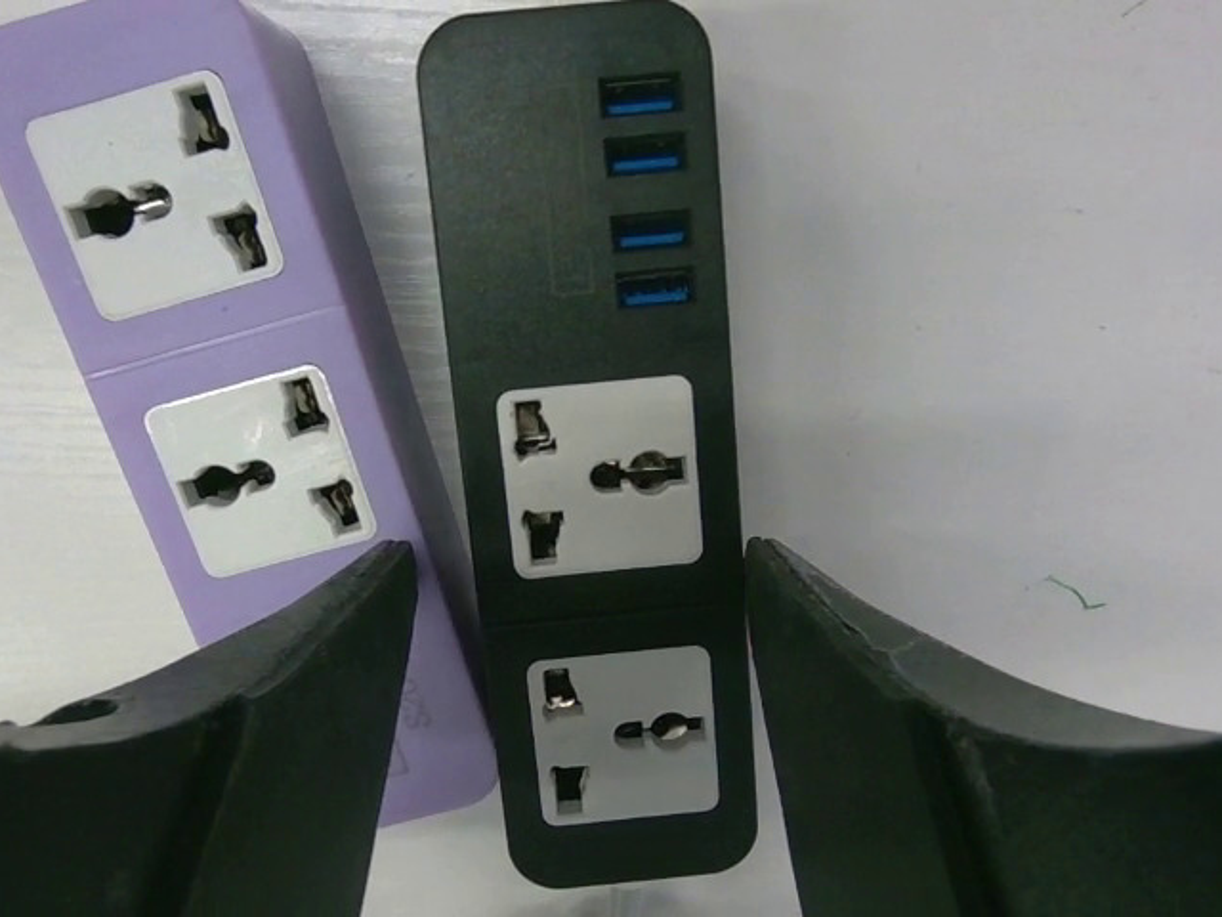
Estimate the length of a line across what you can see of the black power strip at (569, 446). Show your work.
Physical size ≈ 4.8 cm
Edges: (461, 457), (734, 431)
Size in the image = √((734 - 461)² + (457 - 431)²) = 274 px
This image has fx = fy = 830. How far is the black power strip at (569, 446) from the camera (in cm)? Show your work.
Depth = focal length × physical size / size in the image = 830 × 4.8 / 274 = 14.5 cm
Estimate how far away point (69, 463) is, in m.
0.178
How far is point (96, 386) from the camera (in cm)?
14.4
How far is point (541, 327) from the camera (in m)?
0.141
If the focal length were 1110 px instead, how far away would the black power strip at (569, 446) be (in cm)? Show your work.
Depth = focal length × physical size / size in the image = 1110 × 4.8 / 274 = 19.4 cm
